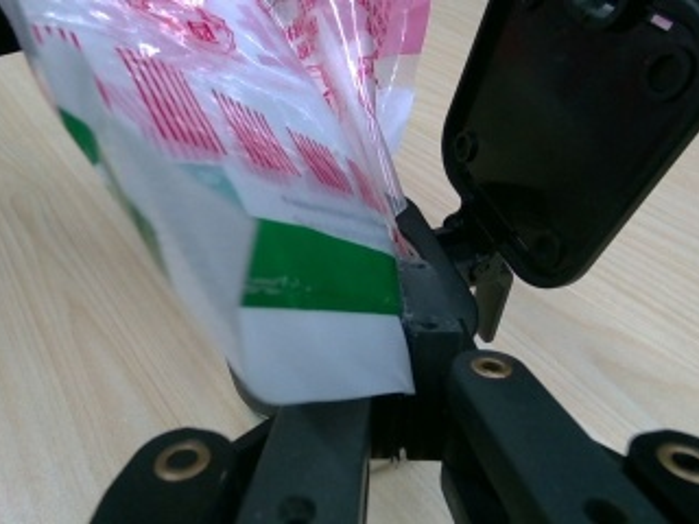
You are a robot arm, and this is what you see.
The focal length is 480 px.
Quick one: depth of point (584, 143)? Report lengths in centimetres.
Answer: Approximately 11.3 centimetres.
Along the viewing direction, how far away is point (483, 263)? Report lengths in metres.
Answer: 0.150 metres or so.
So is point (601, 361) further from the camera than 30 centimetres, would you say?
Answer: no
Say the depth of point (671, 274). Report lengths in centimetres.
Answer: 26.4 centimetres.
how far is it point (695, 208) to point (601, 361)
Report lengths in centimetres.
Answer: My estimate is 15.3 centimetres.
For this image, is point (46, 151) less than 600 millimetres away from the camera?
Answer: yes
